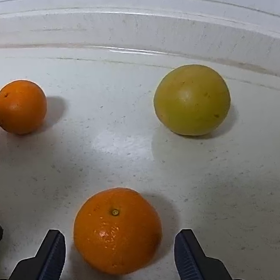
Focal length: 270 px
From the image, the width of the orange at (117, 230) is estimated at 4 centimeters.
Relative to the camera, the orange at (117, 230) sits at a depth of 11 centimeters.
